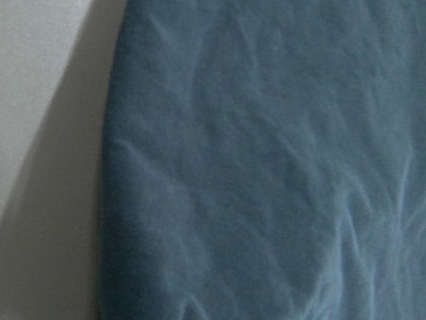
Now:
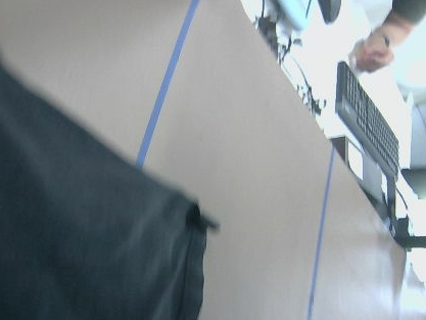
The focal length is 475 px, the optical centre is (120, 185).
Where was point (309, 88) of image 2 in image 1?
out of view
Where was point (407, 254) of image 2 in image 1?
out of view
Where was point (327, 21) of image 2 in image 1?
out of view
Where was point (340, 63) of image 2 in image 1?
out of view
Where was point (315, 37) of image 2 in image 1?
out of view
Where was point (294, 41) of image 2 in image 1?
out of view
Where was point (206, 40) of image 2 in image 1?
out of view
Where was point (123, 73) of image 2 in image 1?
out of view
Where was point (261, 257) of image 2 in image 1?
out of view
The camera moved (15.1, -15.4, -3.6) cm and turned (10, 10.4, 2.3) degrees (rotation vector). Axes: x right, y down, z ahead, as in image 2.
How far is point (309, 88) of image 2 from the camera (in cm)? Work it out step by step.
Same point in image 1: out of view, so can't triangulate
Depth by eye: about 101.5 cm
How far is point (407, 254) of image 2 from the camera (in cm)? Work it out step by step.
Same point in image 1: out of view, so can't triangulate
Depth by eye: about 104.9 cm
